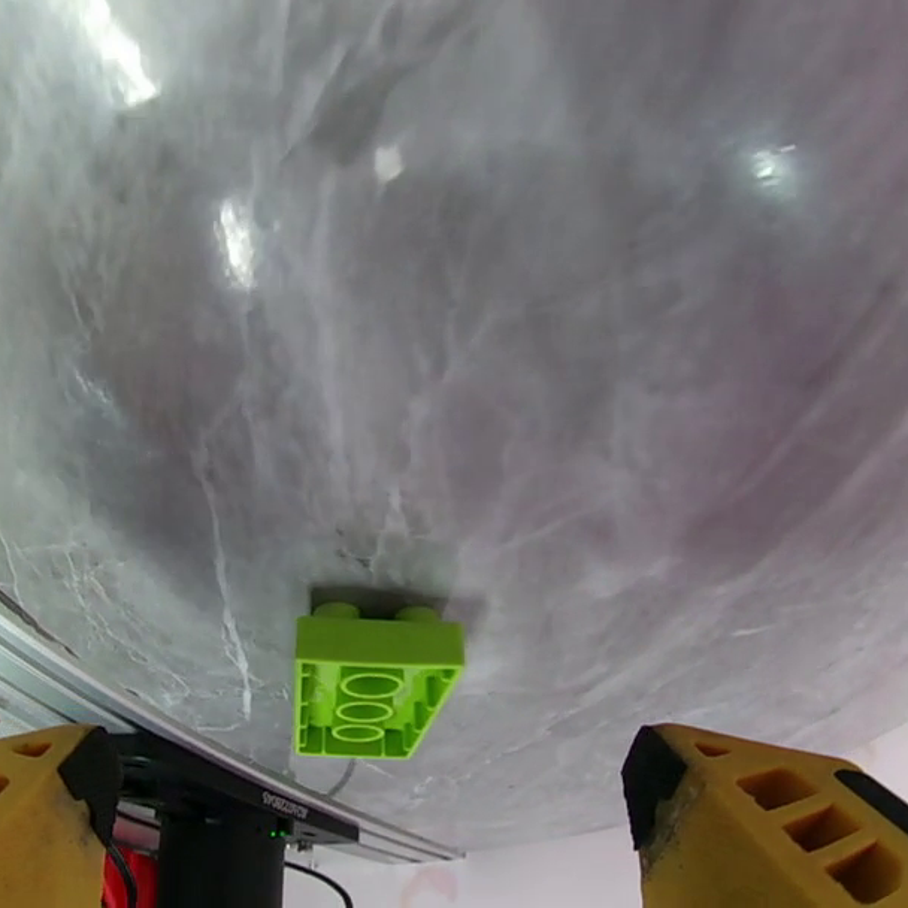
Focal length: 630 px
How far must the fingertips go to be at the lime green lego seen at (372, 690)? I need it in m.
=> 0.035 m
